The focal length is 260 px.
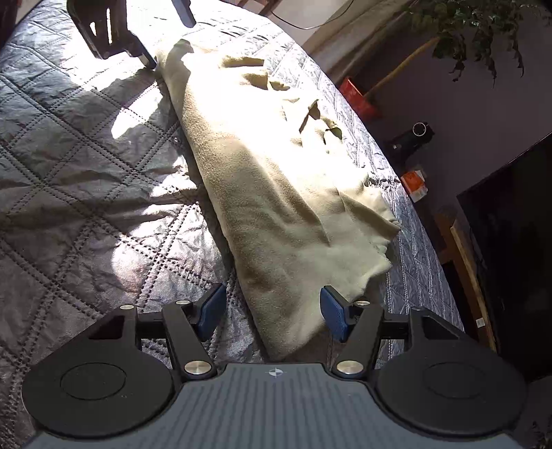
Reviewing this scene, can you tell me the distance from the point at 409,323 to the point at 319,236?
150 mm

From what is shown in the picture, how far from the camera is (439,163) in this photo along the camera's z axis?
1.014 metres

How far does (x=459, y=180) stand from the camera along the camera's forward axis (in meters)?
0.971

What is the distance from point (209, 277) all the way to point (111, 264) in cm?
6.2

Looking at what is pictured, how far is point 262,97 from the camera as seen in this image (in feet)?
0.907

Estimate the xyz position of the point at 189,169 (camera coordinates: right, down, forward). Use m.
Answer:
(-0.065, -0.047, 0.181)

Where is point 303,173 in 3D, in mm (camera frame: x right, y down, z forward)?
(26, -57, 245)

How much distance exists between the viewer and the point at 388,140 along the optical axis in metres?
1.110

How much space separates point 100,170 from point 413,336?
7.17 inches

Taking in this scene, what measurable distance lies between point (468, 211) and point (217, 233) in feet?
3.627

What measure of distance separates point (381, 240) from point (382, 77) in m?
1.171

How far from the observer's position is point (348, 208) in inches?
11.23

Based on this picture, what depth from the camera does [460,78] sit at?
2.711 feet

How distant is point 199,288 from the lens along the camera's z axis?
14.9 cm

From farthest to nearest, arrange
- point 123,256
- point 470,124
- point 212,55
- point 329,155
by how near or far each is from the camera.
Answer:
point 470,124, point 329,155, point 212,55, point 123,256

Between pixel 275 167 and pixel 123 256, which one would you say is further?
pixel 275 167

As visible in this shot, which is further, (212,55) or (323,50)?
(323,50)

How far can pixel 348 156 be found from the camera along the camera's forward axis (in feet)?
1.247

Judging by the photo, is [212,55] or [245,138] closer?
[245,138]

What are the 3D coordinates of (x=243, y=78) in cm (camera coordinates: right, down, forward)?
(-4.1, -18.7, 27.0)

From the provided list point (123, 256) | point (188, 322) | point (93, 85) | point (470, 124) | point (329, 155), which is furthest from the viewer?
point (470, 124)

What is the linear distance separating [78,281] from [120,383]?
0.294 feet

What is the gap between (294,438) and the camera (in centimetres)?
3.6
